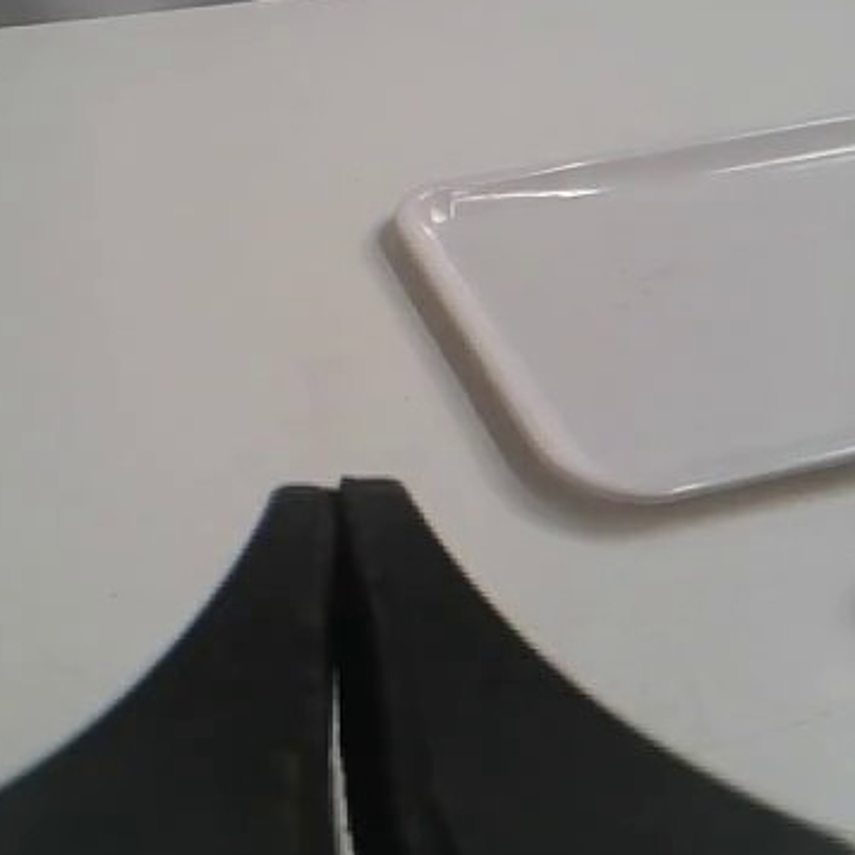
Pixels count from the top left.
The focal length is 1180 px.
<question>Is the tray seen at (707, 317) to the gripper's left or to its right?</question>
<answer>right</answer>
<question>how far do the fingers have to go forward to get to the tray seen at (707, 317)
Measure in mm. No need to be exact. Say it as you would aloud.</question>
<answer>two hundred eighty-nine millimetres</answer>
